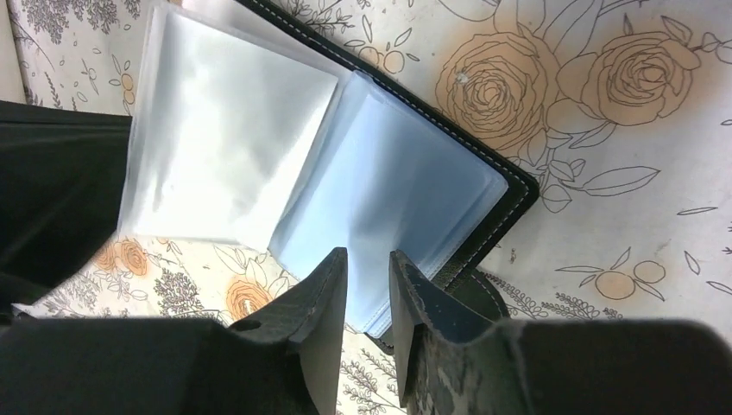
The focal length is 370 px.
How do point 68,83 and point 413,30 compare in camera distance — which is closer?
point 413,30

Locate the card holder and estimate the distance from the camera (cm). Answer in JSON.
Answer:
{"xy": [406, 181], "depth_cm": 14.4}

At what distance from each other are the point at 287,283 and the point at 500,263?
0.360 feet

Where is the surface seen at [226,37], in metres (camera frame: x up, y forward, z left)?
(0.060, 0.128, 0.049)

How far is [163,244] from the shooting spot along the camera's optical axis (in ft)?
0.776

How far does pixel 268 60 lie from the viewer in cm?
13.4

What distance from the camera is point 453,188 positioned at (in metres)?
0.136

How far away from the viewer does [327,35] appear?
147mm

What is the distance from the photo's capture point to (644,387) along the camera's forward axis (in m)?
0.030

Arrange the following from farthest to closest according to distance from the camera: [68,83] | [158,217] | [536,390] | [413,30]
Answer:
[68,83] → [158,217] → [413,30] → [536,390]

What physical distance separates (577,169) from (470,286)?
5.8cm

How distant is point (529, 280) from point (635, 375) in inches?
4.58

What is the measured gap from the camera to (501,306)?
0.146 m

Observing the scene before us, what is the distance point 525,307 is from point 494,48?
0.311 feet

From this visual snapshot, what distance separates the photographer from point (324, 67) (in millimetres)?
144

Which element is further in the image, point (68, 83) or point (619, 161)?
point (68, 83)

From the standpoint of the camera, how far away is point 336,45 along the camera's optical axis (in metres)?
0.145

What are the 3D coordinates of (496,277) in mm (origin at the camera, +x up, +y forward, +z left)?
(-25, 145, -50)
